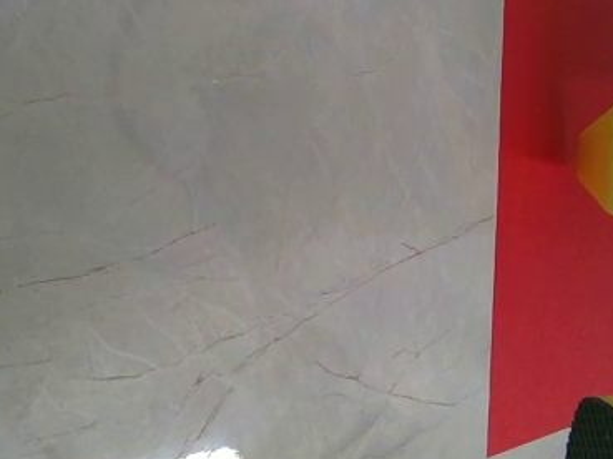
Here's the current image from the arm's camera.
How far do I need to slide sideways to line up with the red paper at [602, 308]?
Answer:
Right by 137 millimetres
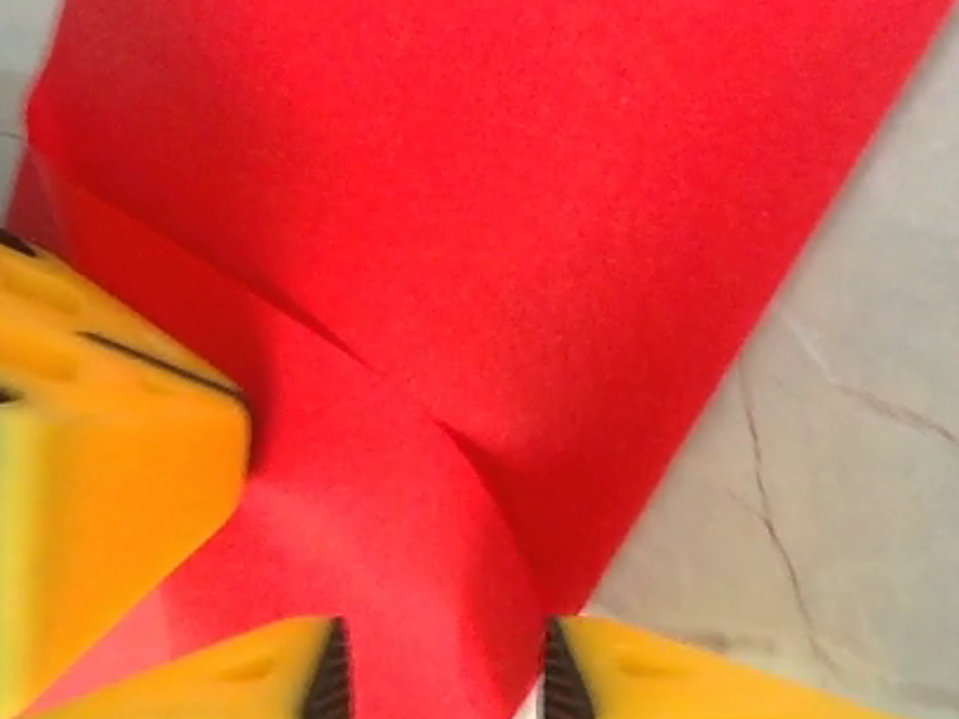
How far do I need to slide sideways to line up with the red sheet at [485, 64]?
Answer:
Right by 4 millimetres
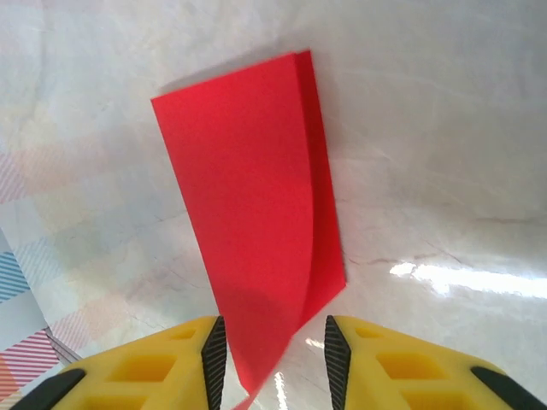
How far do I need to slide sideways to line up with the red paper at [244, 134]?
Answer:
Left by 12 millimetres
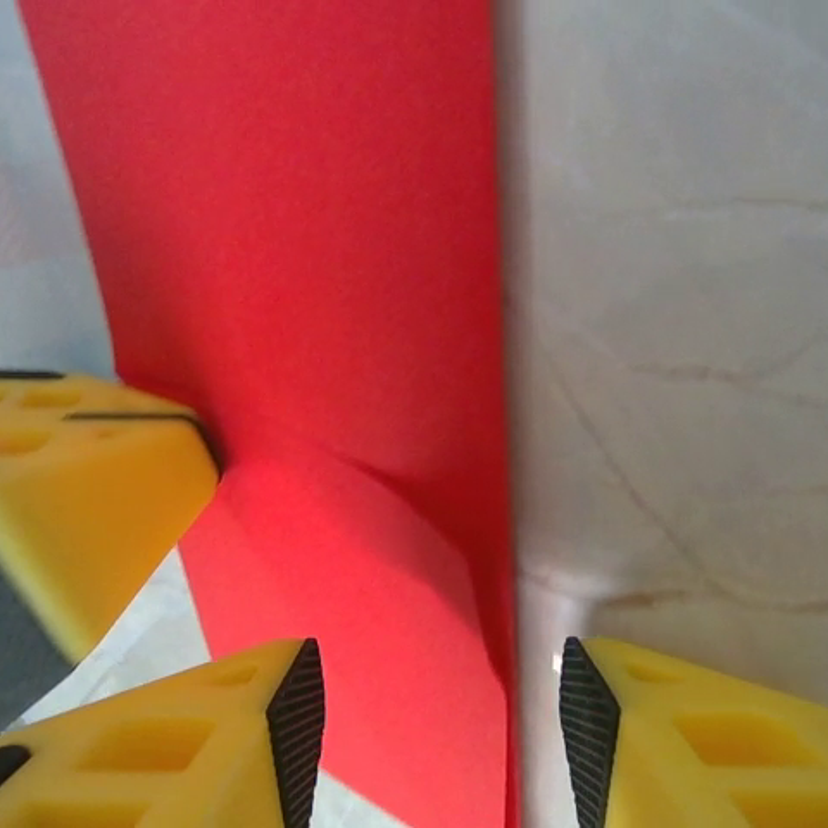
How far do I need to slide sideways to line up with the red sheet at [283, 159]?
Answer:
Left by 21 millimetres
